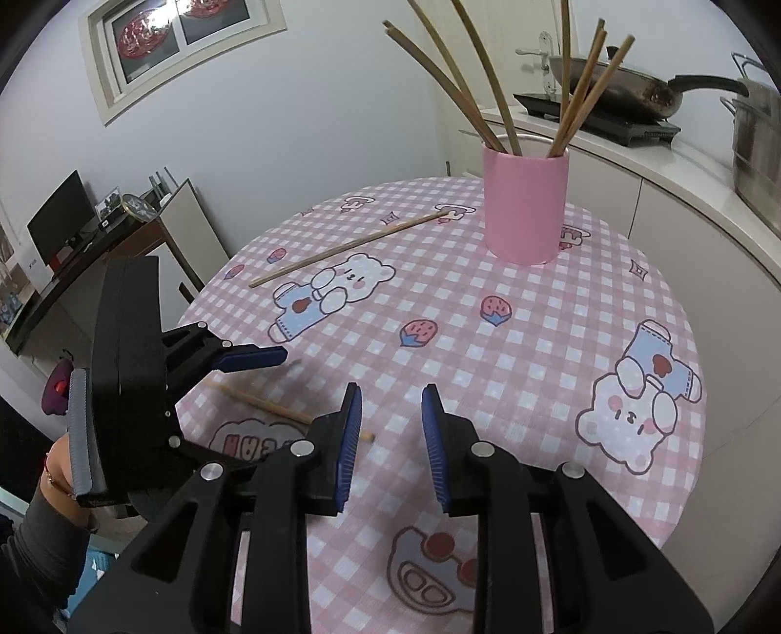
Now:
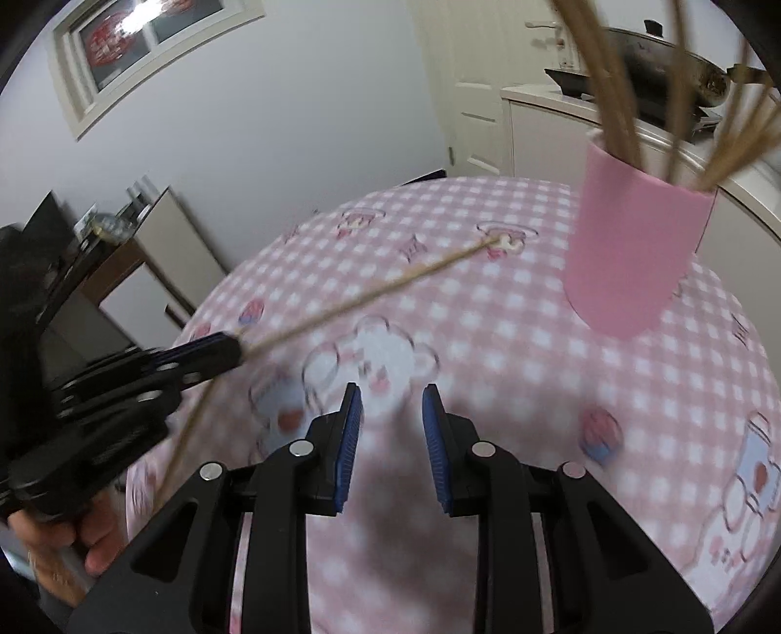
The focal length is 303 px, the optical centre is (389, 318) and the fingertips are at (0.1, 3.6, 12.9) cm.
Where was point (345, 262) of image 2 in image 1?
[344, 226]
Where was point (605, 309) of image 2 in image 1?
[504, 242]
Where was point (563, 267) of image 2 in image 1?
[485, 226]
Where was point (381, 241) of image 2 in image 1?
[370, 214]
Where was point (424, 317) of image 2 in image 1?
[390, 252]
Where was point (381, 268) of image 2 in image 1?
[368, 229]
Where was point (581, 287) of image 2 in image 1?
[489, 231]
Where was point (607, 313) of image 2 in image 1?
[510, 248]
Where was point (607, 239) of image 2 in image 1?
[497, 199]
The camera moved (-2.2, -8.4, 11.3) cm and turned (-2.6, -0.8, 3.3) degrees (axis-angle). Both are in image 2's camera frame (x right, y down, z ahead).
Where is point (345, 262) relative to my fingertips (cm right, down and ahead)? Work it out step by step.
Match in image 1: (344, 226)
Lens distortion: too large to triangulate
Depth ~ 26.4 cm
Right of the camera = (x - centre x) * depth / focal length = (345 - 389) * 26.4 / 303 = -3.8 cm
Down from the camera = (y - centre y) * depth / focal length = (262 - 318) * 26.4 / 303 = -4.9 cm
Offset = (right, down, depth) - fingertips = (-3.8, -4.9, 26.4) - (0.1, 3.6, 12.9) = (-3.9, -8.5, 13.5) cm
Between the fingers? no
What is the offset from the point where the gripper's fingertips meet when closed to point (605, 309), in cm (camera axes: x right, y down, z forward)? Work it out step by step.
Match in image 1: (504, 242)
Lens distortion: too large to triangulate
Depth ~ 14.7 cm
Right of the camera ~ 12.9 cm
Down from the camera ~ -0.5 cm
Offset = (right, down, depth) - fingertips = (12.9, -0.5, 14.7) - (0.1, 3.6, 12.9) = (12.8, -4.1, 1.8) cm
Between the fingers? no
